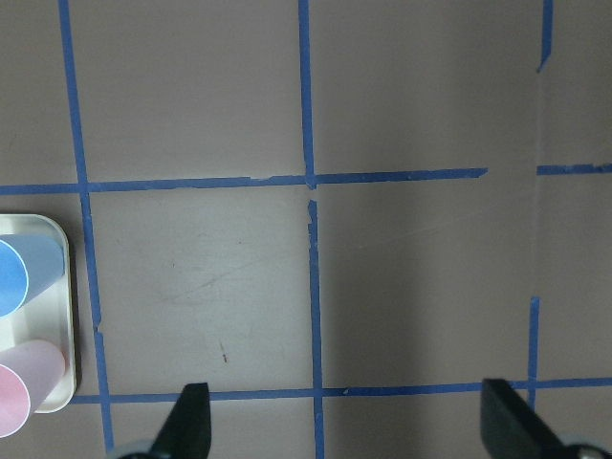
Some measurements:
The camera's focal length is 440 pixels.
The 3D distance between the surface at (376, 229) and the surface at (192, 341) comes to 9 inches.
distance from the surface at (104, 426) to the surface at (583, 290) is roughly 22 inches
A string stretched from the surface at (57, 398) to the surface at (176, 36) would measure 16 inches.
